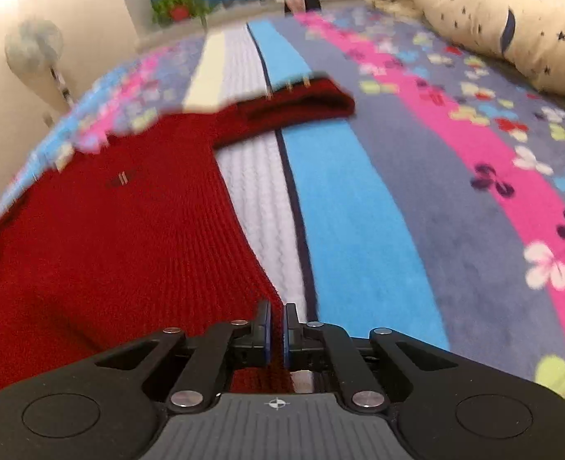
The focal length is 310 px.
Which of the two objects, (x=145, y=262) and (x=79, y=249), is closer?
(x=145, y=262)

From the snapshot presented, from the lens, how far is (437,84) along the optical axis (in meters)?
0.533

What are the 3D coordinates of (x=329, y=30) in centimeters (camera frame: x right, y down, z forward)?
(17.5, -73.5, 96.1)

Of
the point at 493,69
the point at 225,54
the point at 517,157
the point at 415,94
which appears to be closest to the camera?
the point at 517,157

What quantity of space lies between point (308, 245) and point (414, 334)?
129mm

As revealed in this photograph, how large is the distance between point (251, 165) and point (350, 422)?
378 mm

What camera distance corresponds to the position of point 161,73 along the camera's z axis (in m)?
0.935

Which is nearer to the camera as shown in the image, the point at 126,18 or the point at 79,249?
the point at 79,249

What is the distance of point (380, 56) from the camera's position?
686mm

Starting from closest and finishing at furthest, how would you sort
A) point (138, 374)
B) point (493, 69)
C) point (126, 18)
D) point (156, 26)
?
point (138, 374) → point (493, 69) → point (126, 18) → point (156, 26)

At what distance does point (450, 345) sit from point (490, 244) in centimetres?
11.9

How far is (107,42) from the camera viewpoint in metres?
1.586

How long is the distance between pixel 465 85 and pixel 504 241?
446 millimetres

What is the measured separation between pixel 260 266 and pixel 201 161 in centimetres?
20.4

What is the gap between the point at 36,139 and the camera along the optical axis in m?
1.527

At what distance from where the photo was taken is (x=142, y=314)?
0.775ft

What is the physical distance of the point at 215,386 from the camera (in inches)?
2.42

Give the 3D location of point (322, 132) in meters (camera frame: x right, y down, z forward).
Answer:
(0.059, -0.142, 0.434)

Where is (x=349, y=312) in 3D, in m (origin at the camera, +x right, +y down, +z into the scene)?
(0.055, 0.067, 0.242)

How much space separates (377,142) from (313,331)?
14.15 inches

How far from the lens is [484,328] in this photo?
207 millimetres

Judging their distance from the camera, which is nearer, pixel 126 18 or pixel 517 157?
pixel 517 157

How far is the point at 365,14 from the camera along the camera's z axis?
1.130 m
